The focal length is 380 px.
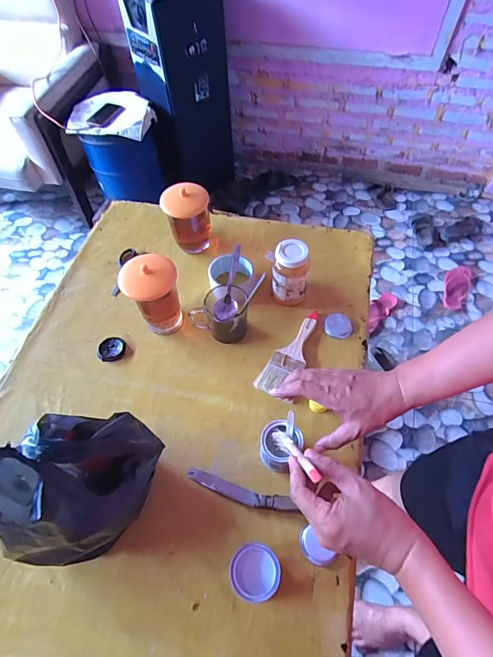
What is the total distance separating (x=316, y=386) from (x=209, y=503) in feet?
0.729

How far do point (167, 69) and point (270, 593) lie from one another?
1644mm

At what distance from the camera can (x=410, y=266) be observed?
5.498 ft

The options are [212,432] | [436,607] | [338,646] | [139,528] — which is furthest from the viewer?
[212,432]

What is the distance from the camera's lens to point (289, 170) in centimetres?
206.5

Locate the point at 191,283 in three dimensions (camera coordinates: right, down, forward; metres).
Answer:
(-0.106, -0.086, 0.732)

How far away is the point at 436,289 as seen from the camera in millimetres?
1609

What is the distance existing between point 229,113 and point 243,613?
1973mm

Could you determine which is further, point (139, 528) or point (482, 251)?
point (482, 251)

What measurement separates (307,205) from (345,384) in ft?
5.351

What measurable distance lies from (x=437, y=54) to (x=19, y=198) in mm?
2034

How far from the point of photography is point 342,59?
1.622 meters

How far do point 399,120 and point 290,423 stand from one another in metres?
1.789

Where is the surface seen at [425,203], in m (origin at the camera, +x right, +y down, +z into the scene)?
(0.907, -0.635, 1.920)

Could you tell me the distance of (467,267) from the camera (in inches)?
63.93

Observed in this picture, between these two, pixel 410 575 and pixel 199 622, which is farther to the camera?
pixel 199 622

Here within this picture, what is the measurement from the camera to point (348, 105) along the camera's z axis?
1742 millimetres

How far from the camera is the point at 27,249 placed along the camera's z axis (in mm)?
1829

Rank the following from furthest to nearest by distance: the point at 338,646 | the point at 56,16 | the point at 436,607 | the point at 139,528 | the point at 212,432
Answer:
1. the point at 56,16
2. the point at 212,432
3. the point at 139,528
4. the point at 338,646
5. the point at 436,607

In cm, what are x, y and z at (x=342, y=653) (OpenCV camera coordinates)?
(10.9, 37.1, 43.3)

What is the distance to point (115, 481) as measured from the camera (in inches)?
15.62

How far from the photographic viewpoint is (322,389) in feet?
1.557

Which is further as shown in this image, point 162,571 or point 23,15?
point 23,15
